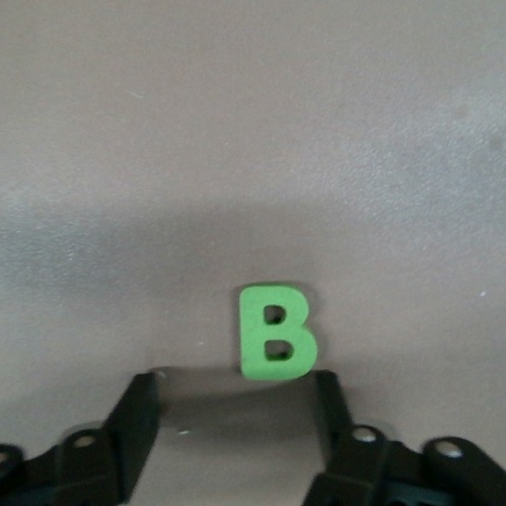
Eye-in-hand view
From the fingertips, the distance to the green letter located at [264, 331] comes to 3 cm.
